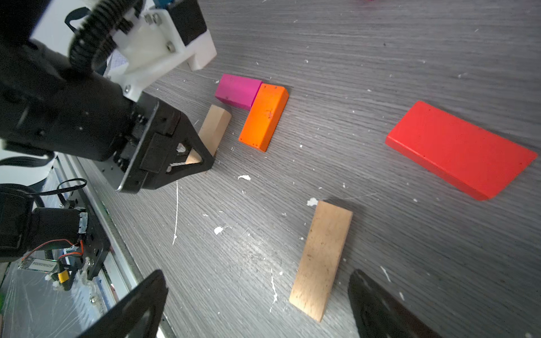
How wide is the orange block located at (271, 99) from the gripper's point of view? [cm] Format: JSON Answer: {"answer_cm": 3.1}
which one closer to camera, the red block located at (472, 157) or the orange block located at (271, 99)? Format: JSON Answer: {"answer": "red block"}
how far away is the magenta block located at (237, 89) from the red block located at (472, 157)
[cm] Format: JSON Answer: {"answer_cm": 19.4}
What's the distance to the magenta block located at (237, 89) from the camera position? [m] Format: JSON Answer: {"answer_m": 0.209}
